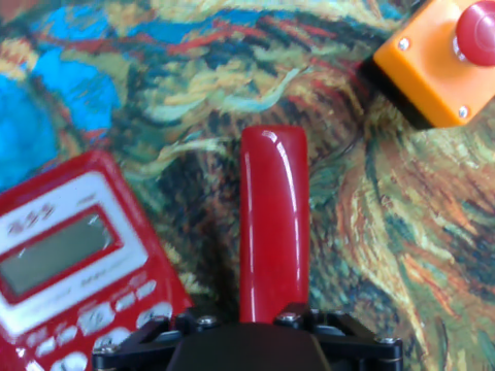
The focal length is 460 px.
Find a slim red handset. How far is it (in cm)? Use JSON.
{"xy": [274, 150], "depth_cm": 31.4}
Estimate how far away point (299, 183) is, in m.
0.316
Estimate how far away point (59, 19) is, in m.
0.327
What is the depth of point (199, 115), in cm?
33.8
